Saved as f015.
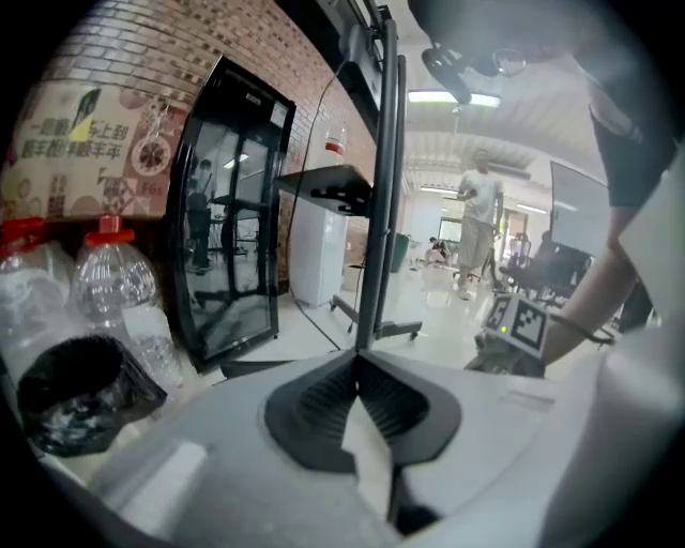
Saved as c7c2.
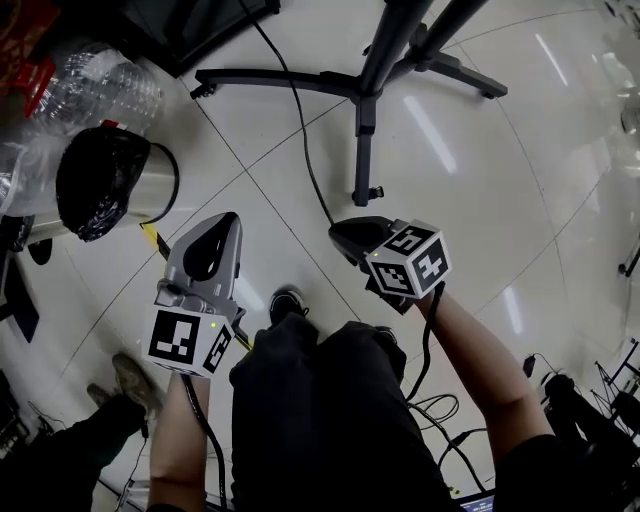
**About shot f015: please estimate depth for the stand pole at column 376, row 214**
about 0.381m

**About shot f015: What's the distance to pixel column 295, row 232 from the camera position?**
about 1.026m

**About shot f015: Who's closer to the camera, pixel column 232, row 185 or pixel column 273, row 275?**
pixel column 232, row 185

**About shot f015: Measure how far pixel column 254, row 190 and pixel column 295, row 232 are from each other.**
about 0.560m

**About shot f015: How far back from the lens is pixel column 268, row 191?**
about 0.510m

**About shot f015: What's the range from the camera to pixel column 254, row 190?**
about 0.468m

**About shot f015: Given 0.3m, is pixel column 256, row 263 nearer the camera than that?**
no

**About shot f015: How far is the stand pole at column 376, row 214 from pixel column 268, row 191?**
about 0.409m

